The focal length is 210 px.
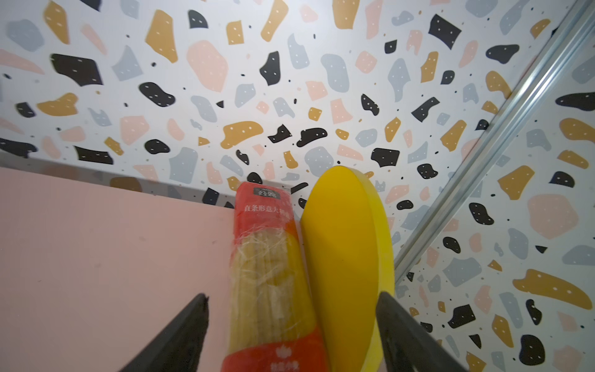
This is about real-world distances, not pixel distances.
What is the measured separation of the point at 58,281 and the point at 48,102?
0.930ft

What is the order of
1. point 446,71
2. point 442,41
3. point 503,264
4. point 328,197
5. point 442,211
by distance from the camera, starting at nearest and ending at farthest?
point 328,197 < point 442,41 < point 446,71 < point 503,264 < point 442,211

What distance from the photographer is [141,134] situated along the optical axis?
0.341 metres

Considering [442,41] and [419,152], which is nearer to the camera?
[442,41]

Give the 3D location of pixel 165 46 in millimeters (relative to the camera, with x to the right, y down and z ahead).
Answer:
(-177, -179, 288)

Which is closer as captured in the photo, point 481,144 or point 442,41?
point 442,41

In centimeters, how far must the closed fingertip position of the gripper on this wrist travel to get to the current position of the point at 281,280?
10.1

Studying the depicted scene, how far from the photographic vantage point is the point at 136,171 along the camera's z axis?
0.370 m

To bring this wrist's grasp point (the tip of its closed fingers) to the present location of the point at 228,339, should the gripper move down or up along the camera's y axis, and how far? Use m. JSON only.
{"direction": "down", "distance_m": 0.056}

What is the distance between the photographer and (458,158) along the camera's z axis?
41.2 cm

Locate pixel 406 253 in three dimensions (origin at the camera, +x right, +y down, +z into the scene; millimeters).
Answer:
(279, 160, 514)

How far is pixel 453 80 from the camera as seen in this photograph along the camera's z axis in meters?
0.340

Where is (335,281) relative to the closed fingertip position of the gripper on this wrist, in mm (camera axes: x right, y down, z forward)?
(38, 29, 87)

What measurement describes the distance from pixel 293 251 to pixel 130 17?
13.67 inches

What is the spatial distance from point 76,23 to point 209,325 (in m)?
0.381

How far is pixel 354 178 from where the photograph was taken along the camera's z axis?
0.185 m

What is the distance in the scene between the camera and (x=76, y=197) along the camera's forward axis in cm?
23.9

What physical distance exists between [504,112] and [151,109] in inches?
23.09

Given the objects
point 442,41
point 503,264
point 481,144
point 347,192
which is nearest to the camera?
point 347,192

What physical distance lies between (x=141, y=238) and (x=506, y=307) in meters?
0.544

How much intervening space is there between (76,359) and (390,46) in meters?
0.453

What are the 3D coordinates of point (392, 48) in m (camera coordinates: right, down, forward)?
(0.149, -0.190, 0.312)

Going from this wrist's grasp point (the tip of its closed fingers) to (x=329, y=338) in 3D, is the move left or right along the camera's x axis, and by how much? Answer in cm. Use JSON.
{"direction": "right", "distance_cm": 3.1}

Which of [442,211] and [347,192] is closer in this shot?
[347,192]

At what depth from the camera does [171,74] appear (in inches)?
12.02

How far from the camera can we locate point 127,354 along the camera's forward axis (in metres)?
0.147

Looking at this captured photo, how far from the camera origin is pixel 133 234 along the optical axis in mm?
222
